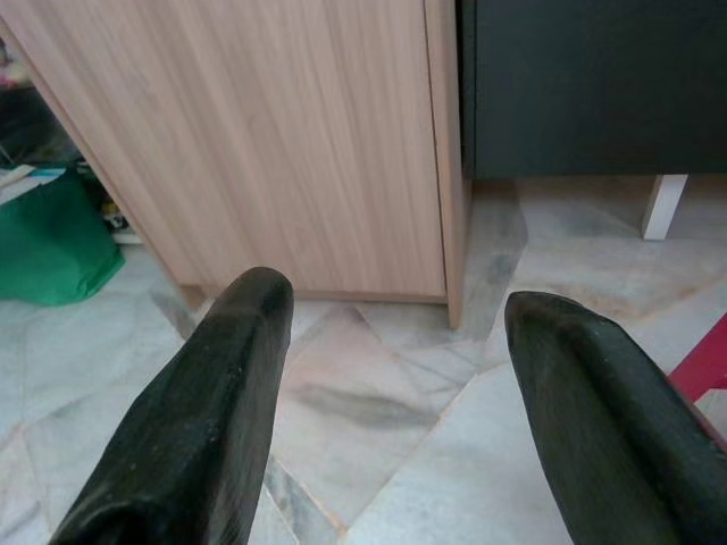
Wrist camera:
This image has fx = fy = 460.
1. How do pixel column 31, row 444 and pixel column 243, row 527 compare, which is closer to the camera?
Pixel column 243, row 527
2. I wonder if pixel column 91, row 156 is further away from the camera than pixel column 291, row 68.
Yes
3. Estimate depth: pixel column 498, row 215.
1041 mm
